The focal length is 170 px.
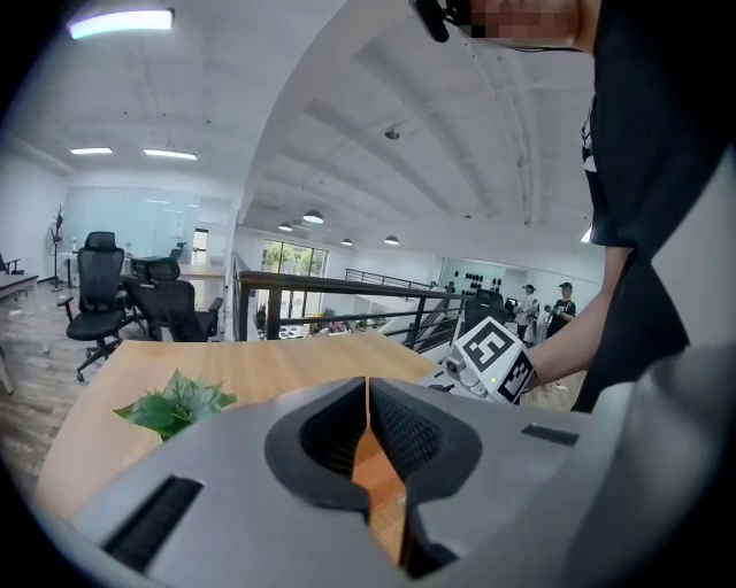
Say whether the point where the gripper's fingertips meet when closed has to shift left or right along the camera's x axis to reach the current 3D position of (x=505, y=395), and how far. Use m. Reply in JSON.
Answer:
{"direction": "right", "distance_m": 0.145}

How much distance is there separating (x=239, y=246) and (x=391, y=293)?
6.243 m

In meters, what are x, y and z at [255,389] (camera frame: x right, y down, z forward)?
(-0.305, 0.263, 0.392)

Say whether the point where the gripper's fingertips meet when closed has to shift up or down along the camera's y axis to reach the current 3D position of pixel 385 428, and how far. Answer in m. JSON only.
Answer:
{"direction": "down", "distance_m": 0.024}

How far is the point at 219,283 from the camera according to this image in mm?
2124

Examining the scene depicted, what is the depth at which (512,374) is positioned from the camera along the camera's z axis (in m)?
0.147

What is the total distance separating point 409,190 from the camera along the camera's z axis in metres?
4.236

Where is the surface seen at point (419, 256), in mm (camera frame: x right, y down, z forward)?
(1859, -1354, 6052)

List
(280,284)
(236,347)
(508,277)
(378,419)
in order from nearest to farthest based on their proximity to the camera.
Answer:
(378,419)
(236,347)
(280,284)
(508,277)

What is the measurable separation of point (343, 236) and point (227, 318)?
547.5cm

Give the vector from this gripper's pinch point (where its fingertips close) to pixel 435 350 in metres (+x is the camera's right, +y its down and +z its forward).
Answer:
(1.032, 0.824, 2.395)

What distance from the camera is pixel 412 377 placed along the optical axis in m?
0.628

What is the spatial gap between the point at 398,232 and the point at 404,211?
92.6 centimetres

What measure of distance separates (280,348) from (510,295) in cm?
666.0

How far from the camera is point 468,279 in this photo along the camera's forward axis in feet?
18.564

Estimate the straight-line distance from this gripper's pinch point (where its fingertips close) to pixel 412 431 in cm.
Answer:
4.7

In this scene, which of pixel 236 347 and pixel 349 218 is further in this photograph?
pixel 349 218

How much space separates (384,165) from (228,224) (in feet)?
14.273

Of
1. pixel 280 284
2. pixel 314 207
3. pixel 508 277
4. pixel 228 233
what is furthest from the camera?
pixel 314 207

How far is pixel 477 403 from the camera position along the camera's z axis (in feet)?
0.202

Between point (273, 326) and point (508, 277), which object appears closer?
point (273, 326)

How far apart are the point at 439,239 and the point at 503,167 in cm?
325.4

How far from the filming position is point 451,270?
593.3 centimetres

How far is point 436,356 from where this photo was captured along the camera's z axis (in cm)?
236.0

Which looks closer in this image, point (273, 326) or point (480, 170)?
point (273, 326)

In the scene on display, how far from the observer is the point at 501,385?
0.146m

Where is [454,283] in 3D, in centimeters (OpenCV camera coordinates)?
(315.2, -39.9, 589.3)
